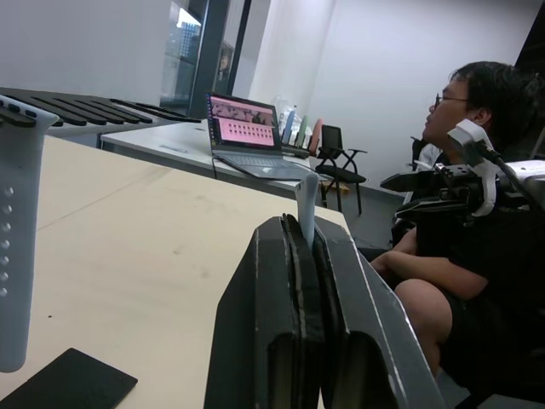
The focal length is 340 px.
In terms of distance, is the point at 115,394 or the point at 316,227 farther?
the point at 115,394

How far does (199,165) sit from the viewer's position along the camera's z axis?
1.015 meters

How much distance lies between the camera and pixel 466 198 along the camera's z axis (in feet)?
1.284

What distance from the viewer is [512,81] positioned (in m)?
0.875

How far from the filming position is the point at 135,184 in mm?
584

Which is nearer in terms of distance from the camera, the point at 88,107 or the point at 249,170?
the point at 88,107

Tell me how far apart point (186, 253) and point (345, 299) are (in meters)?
0.356

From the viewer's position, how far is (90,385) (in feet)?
0.669

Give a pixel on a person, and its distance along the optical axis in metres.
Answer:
[464, 256], 0.868 metres

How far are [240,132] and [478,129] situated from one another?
3.082 feet

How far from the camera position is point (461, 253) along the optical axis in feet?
2.860

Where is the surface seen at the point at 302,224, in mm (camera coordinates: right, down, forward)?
(8, 5, 80)

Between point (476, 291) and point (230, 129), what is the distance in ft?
2.968

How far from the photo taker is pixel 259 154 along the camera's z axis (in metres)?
1.260

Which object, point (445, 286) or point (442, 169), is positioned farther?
point (445, 286)

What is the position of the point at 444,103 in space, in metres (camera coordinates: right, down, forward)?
(0.507, -0.291, 0.957)

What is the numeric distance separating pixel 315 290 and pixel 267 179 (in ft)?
3.093

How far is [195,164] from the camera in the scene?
1016 mm
